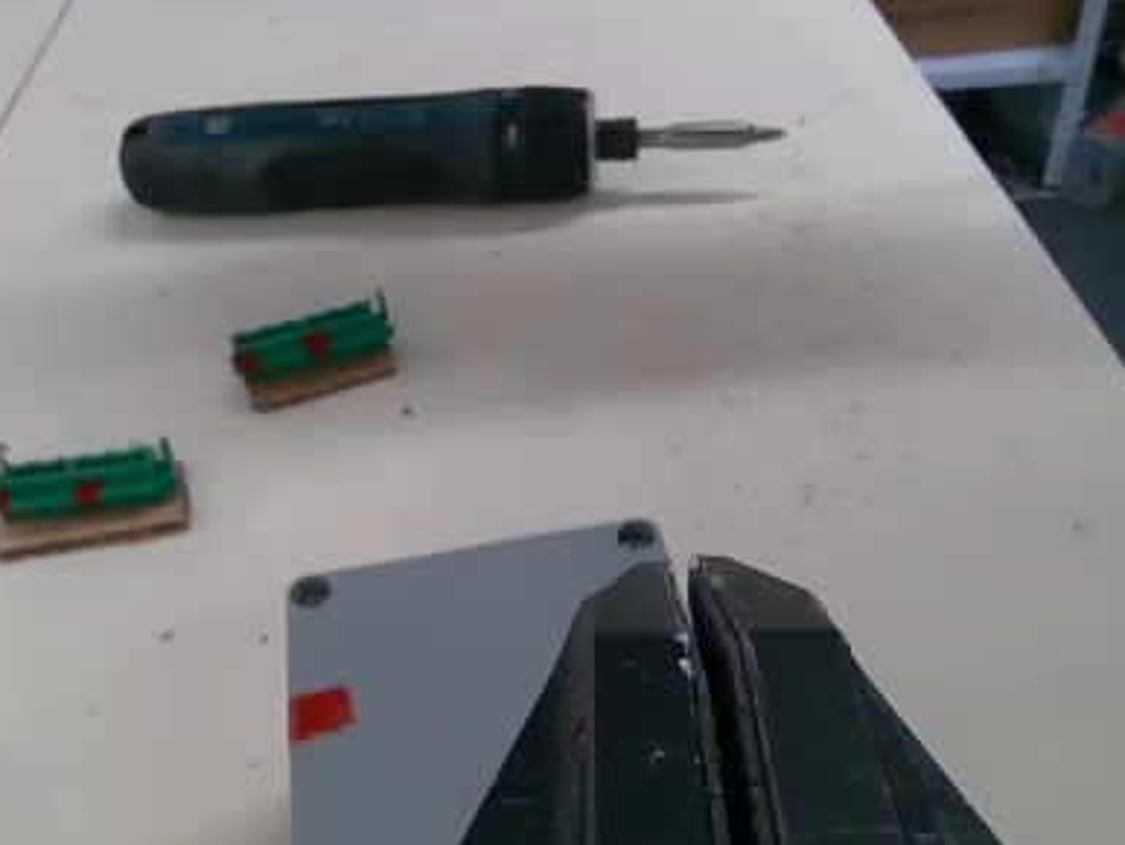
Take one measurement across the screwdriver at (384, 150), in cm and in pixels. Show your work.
True span ≈ 23.3 cm
Endpoints: (120, 164), (778, 131)
Span in the image = √((778 - 120)² + (164 - 131)²) = 659 px
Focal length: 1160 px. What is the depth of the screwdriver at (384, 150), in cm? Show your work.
Depth = focal length · true span / span in the image = 1160 · 23.3 / 659 = 41.0 cm
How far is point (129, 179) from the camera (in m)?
0.408
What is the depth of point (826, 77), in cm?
48.6
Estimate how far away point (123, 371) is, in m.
0.356
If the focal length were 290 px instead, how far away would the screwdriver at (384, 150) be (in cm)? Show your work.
Depth = focal length · true span / span in the image = 290 · 23.3 / 659 = 10.3 cm
